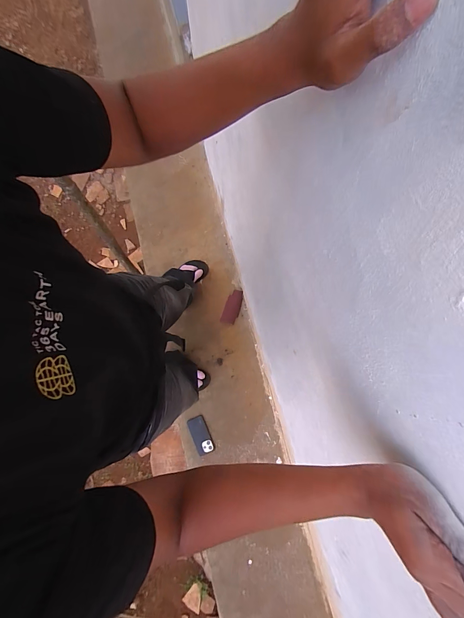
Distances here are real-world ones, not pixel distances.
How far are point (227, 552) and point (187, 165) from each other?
1986 mm

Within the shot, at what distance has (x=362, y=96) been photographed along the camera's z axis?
0.769 feet

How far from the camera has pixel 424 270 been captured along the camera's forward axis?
0.719 feet

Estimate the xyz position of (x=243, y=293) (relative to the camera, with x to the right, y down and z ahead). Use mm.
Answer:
(60, -78, 1540)

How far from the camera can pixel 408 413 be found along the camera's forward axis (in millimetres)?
294

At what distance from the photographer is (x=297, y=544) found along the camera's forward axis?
137.7 cm

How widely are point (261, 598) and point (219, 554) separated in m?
0.26

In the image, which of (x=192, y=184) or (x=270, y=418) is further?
(x=192, y=184)

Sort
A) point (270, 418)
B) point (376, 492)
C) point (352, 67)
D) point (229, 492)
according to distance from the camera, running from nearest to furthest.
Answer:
1. point (352, 67)
2. point (376, 492)
3. point (229, 492)
4. point (270, 418)

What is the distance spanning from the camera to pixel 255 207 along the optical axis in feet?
2.46

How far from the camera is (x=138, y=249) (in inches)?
85.26

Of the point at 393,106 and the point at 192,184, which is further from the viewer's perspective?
the point at 192,184

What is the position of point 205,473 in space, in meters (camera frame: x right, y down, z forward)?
(-0.036, 0.219, 0.410)

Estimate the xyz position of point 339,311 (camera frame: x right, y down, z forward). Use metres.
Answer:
(0.137, 0.004, 0.390)

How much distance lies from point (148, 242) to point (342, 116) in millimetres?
1561

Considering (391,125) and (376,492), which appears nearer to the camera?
(391,125)

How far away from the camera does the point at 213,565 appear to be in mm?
1348

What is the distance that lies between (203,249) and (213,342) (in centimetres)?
49.6

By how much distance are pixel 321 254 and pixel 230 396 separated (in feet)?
3.93

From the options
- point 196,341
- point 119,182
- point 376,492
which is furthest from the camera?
point 119,182

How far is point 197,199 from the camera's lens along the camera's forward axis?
1717 millimetres

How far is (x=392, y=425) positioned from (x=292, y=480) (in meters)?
0.13

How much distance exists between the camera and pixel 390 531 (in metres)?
0.28
